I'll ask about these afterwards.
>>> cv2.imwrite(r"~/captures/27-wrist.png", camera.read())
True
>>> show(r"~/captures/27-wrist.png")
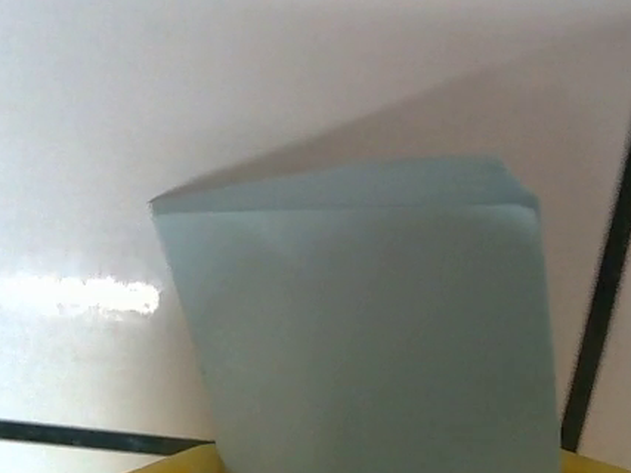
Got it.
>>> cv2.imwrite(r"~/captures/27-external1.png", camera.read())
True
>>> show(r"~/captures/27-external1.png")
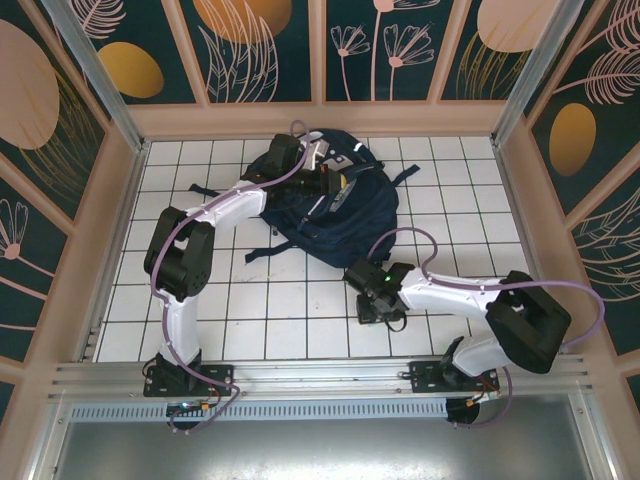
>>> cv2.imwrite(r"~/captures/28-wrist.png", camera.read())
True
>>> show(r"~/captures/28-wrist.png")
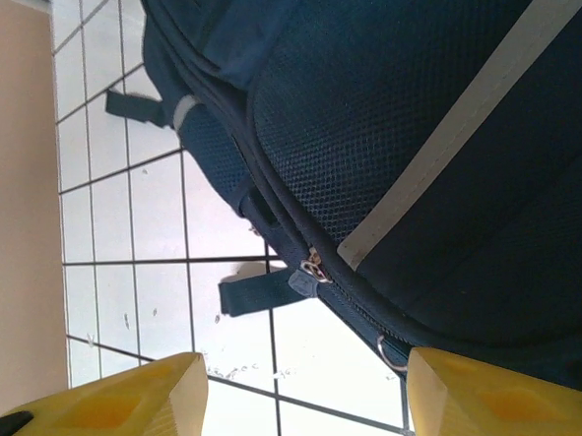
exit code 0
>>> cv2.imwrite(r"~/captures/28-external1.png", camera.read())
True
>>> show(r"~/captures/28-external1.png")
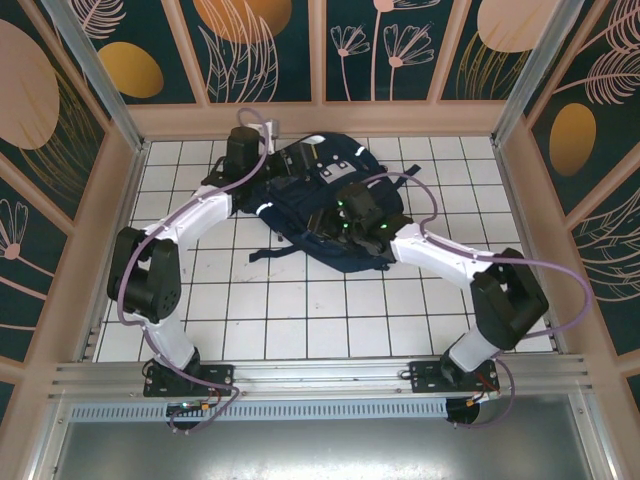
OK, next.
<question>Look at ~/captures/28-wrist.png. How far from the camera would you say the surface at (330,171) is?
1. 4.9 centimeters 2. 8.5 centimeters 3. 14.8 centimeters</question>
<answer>3.</answer>
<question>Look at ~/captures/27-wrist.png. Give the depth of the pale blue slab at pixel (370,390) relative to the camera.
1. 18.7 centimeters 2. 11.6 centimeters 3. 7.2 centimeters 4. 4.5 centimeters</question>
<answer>3.</answer>
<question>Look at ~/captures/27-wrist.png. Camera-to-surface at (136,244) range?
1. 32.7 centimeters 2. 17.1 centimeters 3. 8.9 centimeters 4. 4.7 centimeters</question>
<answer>3.</answer>
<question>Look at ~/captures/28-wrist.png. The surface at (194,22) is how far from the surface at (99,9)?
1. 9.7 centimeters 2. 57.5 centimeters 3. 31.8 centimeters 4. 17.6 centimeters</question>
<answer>3.</answer>
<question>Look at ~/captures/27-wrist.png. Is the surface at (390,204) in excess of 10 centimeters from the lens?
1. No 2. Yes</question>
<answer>1.</answer>
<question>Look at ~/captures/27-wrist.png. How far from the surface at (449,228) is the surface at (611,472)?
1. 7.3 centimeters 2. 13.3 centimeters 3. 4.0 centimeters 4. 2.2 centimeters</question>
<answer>3.</answer>
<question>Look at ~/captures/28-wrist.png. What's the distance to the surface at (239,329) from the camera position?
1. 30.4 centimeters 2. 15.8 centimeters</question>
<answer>1.</answer>
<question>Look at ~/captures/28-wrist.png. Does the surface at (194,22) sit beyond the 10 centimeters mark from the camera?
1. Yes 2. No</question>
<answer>1.</answer>
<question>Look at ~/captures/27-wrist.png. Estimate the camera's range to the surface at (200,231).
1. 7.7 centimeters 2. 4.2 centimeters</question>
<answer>1.</answer>
